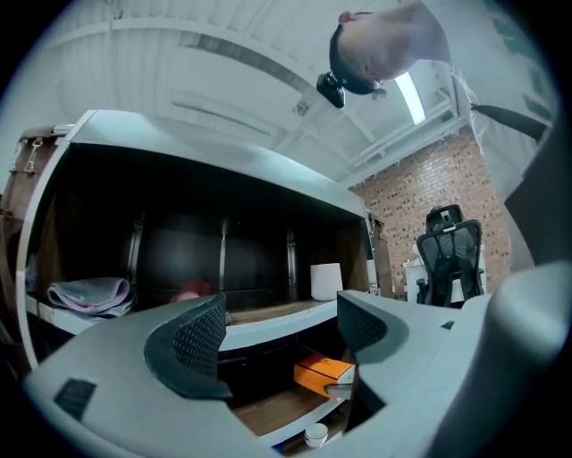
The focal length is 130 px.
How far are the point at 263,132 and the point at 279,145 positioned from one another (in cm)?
64.7

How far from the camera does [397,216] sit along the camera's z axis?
194.0cm

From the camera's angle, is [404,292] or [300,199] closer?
[300,199]

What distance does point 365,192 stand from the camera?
2.586 metres

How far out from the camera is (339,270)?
13.12 inches

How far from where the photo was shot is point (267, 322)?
19.0cm

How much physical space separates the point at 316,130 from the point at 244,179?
2.287 metres

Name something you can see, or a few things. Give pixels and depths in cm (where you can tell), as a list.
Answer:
- folded cloth [88, 294]
- white cylinder [327, 283]: 31.4 cm

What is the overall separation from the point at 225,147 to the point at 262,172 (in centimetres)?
7.4

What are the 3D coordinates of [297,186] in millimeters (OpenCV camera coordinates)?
(24, -79, 258)

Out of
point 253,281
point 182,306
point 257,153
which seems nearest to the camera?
point 182,306

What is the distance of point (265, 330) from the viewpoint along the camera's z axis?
18.4 cm

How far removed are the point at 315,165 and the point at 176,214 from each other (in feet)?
10.029

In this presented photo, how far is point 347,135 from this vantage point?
6.640 ft

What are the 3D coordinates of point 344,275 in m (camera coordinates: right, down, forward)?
(0.220, 0.182, 0.456)

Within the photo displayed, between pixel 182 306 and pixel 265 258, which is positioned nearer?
pixel 182 306

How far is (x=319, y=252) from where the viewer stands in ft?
1.886

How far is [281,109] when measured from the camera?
1.351 metres
